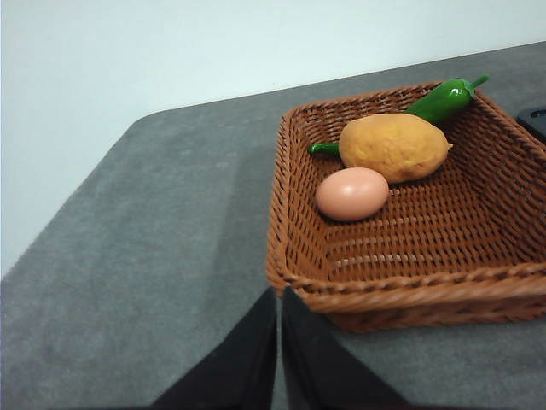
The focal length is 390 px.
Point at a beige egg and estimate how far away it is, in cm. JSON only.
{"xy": [351, 193], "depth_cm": 30.2}
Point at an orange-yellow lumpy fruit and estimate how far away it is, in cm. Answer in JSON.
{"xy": [394, 148], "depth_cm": 32.3}
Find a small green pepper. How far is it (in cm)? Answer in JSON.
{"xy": [441, 100], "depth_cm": 36.4}
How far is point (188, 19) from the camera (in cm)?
64.7
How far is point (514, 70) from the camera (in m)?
0.583
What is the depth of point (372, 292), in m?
0.194
